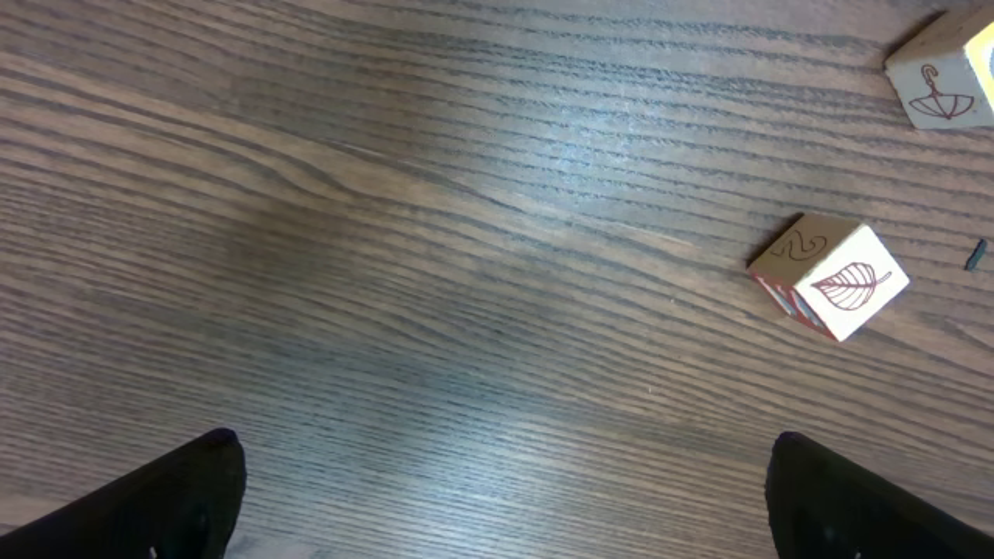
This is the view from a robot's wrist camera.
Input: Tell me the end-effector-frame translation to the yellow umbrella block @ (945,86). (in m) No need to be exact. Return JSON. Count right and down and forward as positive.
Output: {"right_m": 0.15, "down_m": -0.06, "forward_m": 0.10}
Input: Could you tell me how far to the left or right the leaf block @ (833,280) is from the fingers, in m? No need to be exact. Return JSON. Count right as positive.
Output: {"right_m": 0.11}
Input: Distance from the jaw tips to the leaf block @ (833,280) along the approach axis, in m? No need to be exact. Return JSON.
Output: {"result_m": 0.08}
